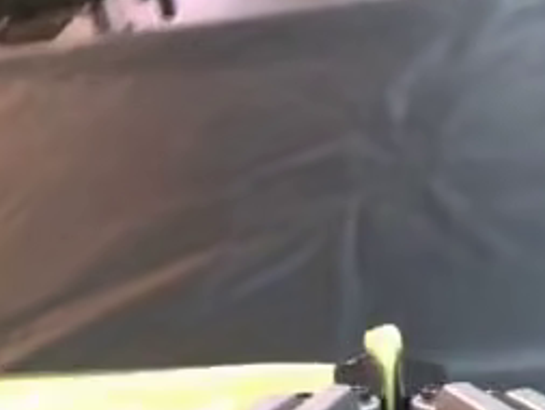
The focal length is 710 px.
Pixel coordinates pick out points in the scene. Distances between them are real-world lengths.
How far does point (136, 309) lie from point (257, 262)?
0.059 meters

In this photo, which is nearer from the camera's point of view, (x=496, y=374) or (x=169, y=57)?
(x=496, y=374)

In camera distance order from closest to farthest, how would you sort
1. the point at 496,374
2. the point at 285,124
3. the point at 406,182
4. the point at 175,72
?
1. the point at 496,374
2. the point at 406,182
3. the point at 285,124
4. the point at 175,72

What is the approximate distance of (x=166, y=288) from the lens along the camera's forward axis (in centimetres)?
34.3

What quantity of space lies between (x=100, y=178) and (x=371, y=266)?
7.52 inches

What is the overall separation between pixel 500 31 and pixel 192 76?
216mm

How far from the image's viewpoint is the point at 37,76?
0.571 meters

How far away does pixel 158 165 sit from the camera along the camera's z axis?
1.412 ft

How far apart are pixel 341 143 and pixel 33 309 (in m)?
0.182

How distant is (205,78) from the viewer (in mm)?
503

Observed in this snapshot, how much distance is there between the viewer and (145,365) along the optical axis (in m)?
0.307

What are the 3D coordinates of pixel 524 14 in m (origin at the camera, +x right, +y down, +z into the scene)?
(0.175, -0.132, 0.475)

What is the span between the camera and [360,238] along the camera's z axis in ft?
1.106

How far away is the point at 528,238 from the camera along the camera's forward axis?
31.0 cm

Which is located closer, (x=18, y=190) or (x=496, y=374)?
(x=496, y=374)

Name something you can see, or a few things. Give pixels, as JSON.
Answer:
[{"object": "cloth", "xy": [384, 361]}]

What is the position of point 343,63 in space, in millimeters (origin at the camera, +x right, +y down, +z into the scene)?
(49, -95, 476)

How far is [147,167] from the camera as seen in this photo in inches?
16.96
